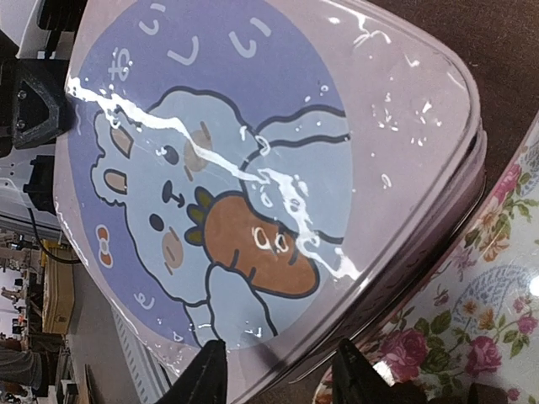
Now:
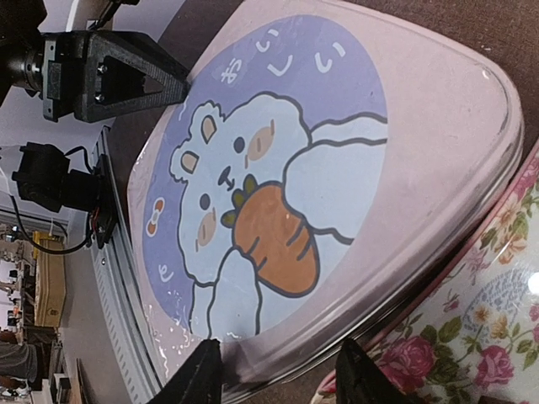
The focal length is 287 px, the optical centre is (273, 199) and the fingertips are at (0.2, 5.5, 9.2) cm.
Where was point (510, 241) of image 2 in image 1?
[494, 241]
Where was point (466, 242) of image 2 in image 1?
[452, 242]
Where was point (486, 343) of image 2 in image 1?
[474, 334]
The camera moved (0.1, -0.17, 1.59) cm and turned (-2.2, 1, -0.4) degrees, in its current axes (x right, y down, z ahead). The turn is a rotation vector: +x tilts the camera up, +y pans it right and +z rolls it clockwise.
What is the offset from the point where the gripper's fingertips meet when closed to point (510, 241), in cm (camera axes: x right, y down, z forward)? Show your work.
Match in image 1: (494, 241)
Lens distortion: too large to triangulate
Depth ≈ 8.8 cm
Right of the camera ≈ 9.7 cm
Down from the camera ≈ 1.7 cm
Offset = (right, down, depth) − fingertips = (9.7, 1.7, 8.8) − (0.2, 5.5, 9.2) = (9.5, -3.8, -0.4) cm
Is that point where the fingertips would close? no
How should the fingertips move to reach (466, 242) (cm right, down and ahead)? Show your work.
Match in image 1: (452, 242)
Lens distortion: too large to triangulate
Depth ≈ 9.2 cm
Right of the camera ≈ 7.4 cm
Down from the camera ≈ 1.7 cm
Offset = (right, down, depth) − fingertips = (7.4, 1.7, 9.2) − (0.2, 5.5, 9.2) = (7.2, -3.8, 0.0) cm
Is that point where the fingertips would close? no
